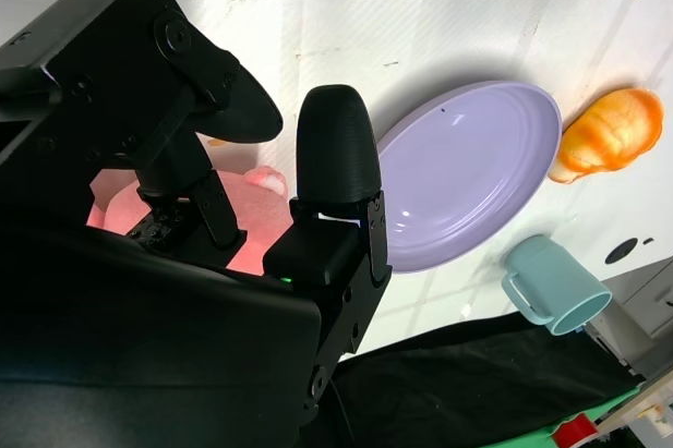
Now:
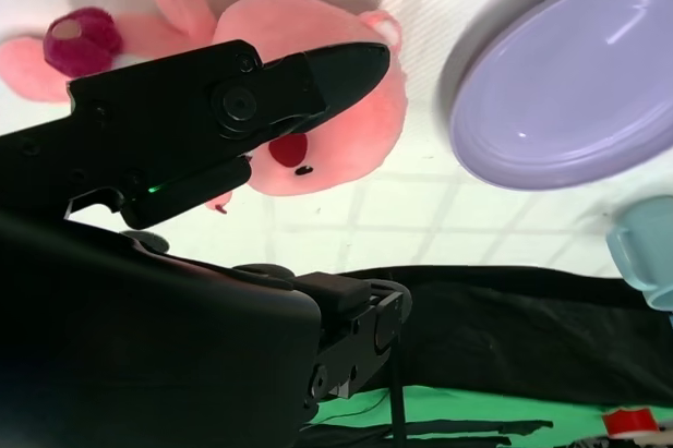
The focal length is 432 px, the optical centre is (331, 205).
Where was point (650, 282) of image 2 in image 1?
[547, 315]
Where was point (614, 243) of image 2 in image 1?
[509, 288]
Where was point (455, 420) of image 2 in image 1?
out of view
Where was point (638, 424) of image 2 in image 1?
[580, 431]
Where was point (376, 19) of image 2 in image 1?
[261, 175]
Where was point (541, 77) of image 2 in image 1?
[411, 177]
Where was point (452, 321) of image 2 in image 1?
[394, 393]
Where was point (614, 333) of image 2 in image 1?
[534, 353]
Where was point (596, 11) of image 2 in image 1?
[437, 122]
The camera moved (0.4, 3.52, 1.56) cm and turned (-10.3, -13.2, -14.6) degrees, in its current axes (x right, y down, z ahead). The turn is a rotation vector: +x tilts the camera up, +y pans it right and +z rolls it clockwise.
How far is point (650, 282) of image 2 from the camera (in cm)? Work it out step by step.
Match in image 1: (547, 315)
Lens distortion: small
Corrected for the turn = (547, 315) rotated by (10.3, 13.2, 14.6) degrees = (645, 315)
Disparity in y = 315 - 282 = 33 px
Pixels from centre = 315 - 205 = 110 px
Depth = (focal length * move down - pixels from centre * move ahead) / disparity = (432 * 3.52 - 110 * 1.56) / 33 = (1520.64 - 171.6) / 33 = 1349.04 / 33 = 40.9 cm
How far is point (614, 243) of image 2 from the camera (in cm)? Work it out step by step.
Match in image 1: (509, 288)
Lens distortion: small
Corrected for the turn = (509, 288) rotated by (10.3, 13.2, 14.6) degrees = (611, 275)
Disparity in y = 275 - 243 = 32 px
Pixels from centre = 275 - 205 = 70 px
Depth = (focal length * move down - pixels from centre * move ahead) / disparity = (432 * 3.52 - 70 * 1.56) / 32 = (1520.64 - 109.2) / 32 = 1411.44 / 32 = 44.1 cm
